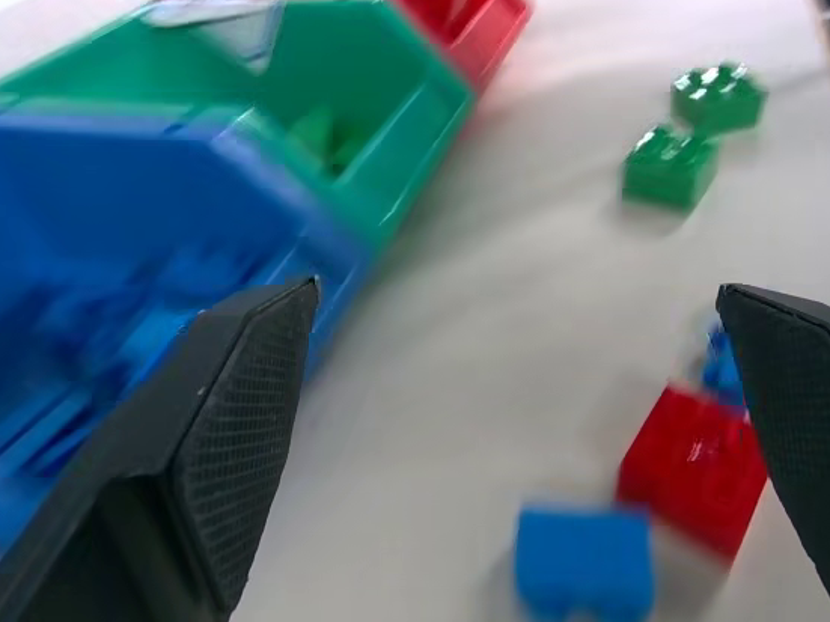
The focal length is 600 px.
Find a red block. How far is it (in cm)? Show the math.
Position in the image: (693, 467)
Endpoints: (671, 522), (731, 413)
Size in pixels = sqrt((731 - 671)^2 + (522 - 413)^2) = 124 px
Actual size ≈ 3.3 cm
Distance = focal length * actual size / size in pixels = 600 * 3.3 / 124 = 16.0 cm
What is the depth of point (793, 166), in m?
0.271
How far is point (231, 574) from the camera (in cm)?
6.7
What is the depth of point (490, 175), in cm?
29.6
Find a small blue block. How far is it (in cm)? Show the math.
Position in the image: (579, 561)
Endpoints: (515, 563), (650, 566)
Size in pixels = sqrt((650 - 515)^2 + (566 - 563)^2) = 135 px
Actual size ≈ 3.2 cm
Distance = focal length * actual size / size in pixels = 600 * 3.2 / 135 = 14.2 cm
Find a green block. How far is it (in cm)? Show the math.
Position in the image: (716, 101)
Endpoints: (673, 107), (766, 91)
Size in pixels = sqrt((766 - 673)^2 + (107 - 91)^2) = 94 px
Actual size ≈ 4.5 cm
Distance = focal length * actual size / size in pixels = 600 * 4.5 / 94 = 28.7 cm
